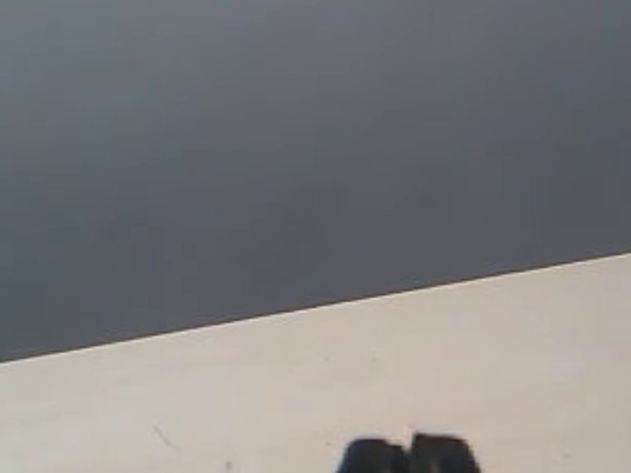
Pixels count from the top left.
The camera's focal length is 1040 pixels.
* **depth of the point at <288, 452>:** 55cm.
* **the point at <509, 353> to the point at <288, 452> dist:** 15cm.
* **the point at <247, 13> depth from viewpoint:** 93cm.
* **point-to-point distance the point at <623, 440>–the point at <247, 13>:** 56cm.
